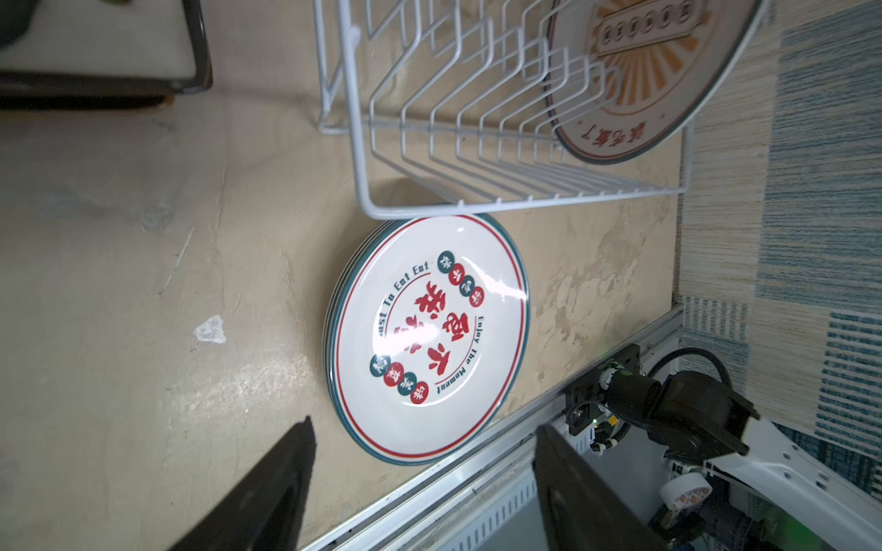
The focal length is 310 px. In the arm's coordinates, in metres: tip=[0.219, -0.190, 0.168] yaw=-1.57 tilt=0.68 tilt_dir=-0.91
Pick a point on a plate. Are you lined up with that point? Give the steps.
Plate: at (430, 305)
Where the gripper would land if it went straight down: (303, 329)
Gap right in the image ≈ 0.099 m
Gap up in the image ≈ 0.009 m
Image right, in the arm's axes = (cos(yaw), sin(yaw)) = (cos(-1.57), sin(-1.57)) = (0.001, -1.000)
Image up, in the arm's axes = (-sin(yaw), cos(yaw)) = (1.000, 0.001)
Move = gap right × image right + gap up × image up = 0.099 × (0.001, -1.000) + 0.009 × (1.000, 0.001) = (0.009, -0.099) m
Target = tip + move = (0.219, -0.190) + (0.009, -0.099) = (0.228, -0.289) m
Length of the move = √(0.009² + (-0.099)²) = 0.099 m
Lined up (within 0.02 m)? 0.099 ≥ 0.02, so no
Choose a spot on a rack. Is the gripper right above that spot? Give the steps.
Rack: at (460, 129)
Where the gripper would land if it went straight down: (303, 329)
Gap right in the image ≈ 0.139 m
Gap up in the image ≈ 0.156 m
Image right, in the arm's axes = (cos(yaw), sin(yaw)) = (cos(-1.57), sin(-1.57)) = (0.001, -1.000)
Image up, in the arm's axes = (-sin(yaw), cos(yaw)) = (1.000, 0.001)
Move = gap right × image right + gap up × image up = 0.139 × (0.001, -1.000) + 0.156 × (1.000, 0.001) = (0.156, -0.139) m
Target = tip + move = (0.219, -0.190) + (0.156, -0.139) = (0.375, -0.329) m
Length of the move = √(0.156² + (-0.139)²) = 0.209 m
Lined up (within 0.02 m)? 0.209 ≥ 0.02, so no
